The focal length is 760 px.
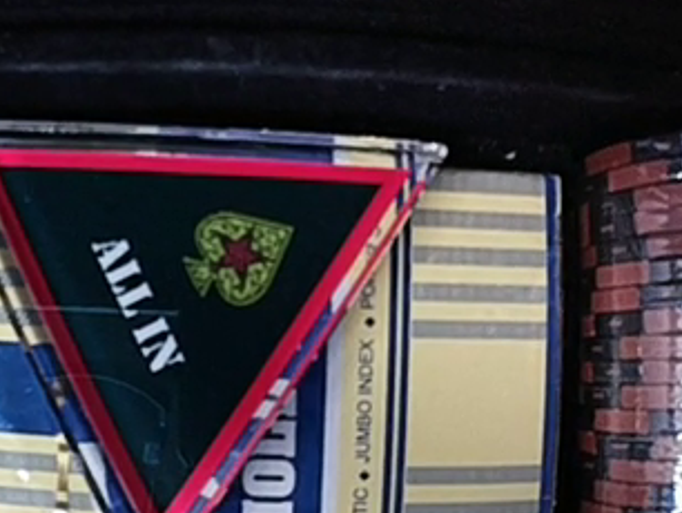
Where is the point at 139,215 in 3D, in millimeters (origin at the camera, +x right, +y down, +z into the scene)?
(-26, -5, 97)

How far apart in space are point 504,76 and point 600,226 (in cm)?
2.7

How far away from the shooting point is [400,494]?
0.332ft

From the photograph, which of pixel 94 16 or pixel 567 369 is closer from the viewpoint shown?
pixel 94 16

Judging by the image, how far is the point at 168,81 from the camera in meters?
0.09

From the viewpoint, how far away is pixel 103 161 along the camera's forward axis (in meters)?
0.10

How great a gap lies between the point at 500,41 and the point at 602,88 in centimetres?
1.5

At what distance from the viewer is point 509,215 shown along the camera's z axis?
107 mm

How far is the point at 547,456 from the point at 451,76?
5.4 cm

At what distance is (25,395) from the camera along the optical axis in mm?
97

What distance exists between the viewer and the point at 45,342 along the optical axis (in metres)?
0.09

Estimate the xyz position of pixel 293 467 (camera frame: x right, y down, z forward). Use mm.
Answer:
(-6, 28, 100)

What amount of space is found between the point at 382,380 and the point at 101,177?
0.05 metres

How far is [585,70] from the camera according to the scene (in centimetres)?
9.6

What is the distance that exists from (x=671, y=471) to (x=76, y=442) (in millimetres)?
79

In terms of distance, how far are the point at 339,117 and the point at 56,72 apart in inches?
1.45

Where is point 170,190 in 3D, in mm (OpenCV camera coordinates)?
(-22, -9, 97)

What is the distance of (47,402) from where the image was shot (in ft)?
0.31

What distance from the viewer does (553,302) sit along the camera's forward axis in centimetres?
10.6
